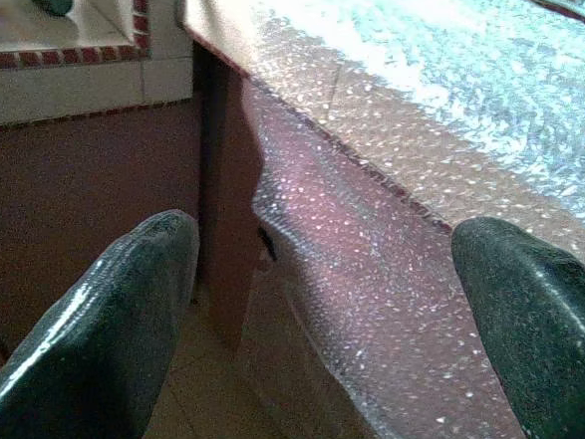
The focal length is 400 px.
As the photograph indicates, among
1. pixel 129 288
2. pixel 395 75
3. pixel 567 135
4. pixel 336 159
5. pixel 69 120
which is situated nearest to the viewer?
pixel 129 288

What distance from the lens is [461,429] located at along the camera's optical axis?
0.29 metres

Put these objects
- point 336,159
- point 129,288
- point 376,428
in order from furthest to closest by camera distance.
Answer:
1. point 376,428
2. point 336,159
3. point 129,288

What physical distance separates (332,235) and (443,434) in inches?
6.89

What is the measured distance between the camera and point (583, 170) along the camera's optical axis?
0.17 m

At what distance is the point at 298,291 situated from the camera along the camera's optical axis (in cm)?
44.1

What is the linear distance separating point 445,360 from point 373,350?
83mm

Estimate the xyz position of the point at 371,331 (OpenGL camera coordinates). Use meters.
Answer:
(0.066, -0.094, -0.340)

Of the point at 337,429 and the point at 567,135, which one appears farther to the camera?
the point at 337,429

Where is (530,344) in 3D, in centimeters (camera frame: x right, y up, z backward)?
(4.2, -2.2, -7.2)

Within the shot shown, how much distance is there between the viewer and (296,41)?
0.925ft

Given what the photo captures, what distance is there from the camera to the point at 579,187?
0.17m

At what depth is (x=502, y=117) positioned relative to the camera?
0.19 metres

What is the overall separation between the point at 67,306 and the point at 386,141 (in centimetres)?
21.1

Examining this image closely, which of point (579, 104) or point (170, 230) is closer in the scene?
point (170, 230)

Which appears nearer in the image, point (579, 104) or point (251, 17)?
point (579, 104)

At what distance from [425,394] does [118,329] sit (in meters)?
0.30

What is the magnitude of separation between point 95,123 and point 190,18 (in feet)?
0.74

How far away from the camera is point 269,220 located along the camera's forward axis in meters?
0.43

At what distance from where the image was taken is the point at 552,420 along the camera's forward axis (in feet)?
0.22

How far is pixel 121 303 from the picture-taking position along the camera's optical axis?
64mm

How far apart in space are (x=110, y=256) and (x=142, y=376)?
0.072ft

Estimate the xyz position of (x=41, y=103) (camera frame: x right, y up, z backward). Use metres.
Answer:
(-0.279, 0.129, -0.435)
